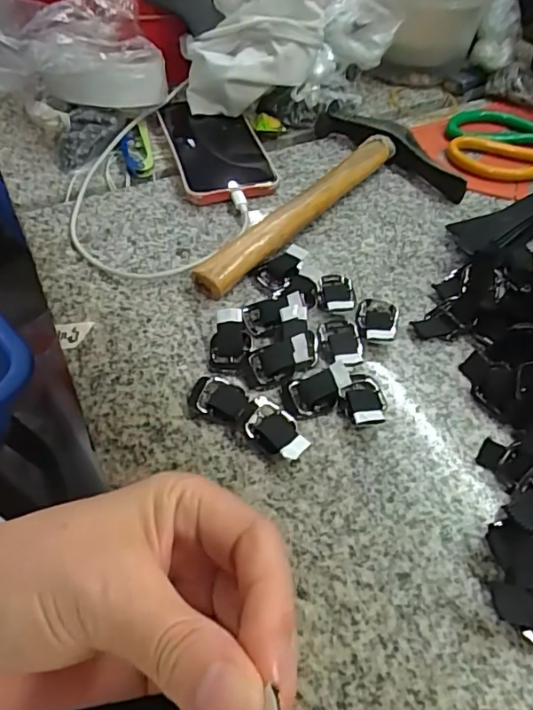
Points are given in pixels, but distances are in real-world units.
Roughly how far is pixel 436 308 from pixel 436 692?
21.2cm

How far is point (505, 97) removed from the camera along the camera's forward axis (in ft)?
1.732

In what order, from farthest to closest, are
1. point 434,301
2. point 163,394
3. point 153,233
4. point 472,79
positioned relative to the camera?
point 472,79
point 153,233
point 434,301
point 163,394

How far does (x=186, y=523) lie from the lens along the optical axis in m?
0.187

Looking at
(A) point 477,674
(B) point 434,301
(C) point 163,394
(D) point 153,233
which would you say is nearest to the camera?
(A) point 477,674

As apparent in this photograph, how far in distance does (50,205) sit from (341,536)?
1.076 ft

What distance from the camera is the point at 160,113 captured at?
49.4 centimetres

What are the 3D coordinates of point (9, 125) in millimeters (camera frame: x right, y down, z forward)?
(-237, -212, 507)

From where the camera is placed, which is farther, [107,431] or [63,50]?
[63,50]

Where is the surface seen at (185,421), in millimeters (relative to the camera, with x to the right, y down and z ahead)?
(-44, 36, 305)

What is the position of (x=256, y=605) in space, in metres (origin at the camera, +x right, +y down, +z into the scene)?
(-0.003, 0.067, 0.152)

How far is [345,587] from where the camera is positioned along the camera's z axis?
253 mm

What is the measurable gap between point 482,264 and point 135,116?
12.55 inches

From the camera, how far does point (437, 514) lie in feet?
0.896

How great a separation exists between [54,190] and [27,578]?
0.349 metres

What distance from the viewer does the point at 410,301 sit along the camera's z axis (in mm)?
362

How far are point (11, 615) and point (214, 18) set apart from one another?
513 millimetres

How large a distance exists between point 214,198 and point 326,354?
0.170 meters

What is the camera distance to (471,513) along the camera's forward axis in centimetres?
27.4

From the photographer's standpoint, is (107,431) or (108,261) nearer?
(107,431)

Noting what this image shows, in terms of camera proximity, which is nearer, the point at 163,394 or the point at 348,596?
the point at 348,596

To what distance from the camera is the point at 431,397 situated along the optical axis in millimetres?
316

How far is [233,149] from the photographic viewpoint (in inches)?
20.02
